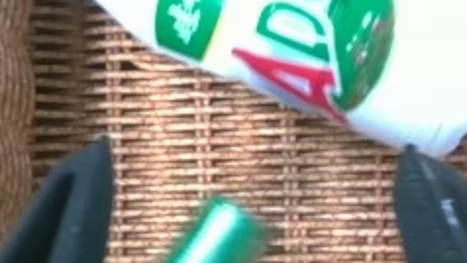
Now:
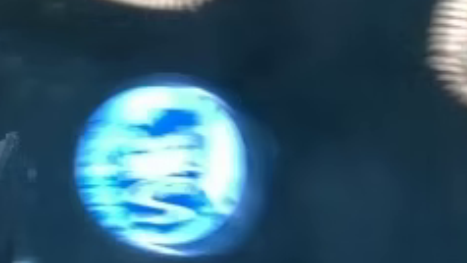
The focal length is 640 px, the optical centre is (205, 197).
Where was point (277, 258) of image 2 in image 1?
out of view
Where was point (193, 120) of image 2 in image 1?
out of view
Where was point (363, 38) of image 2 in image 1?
out of view
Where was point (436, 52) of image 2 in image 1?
out of view
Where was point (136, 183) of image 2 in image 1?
out of view
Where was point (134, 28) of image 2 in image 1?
out of view
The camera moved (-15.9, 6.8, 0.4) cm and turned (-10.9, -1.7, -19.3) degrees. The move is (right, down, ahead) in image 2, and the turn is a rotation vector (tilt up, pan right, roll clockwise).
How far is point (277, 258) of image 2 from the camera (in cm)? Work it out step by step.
In image 1: out of view, so can't triangulate
Estimated depth: about 24.1 cm
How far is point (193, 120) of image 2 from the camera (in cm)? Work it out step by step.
In image 1: out of view, so can't triangulate
Estimated depth: about 16.1 cm
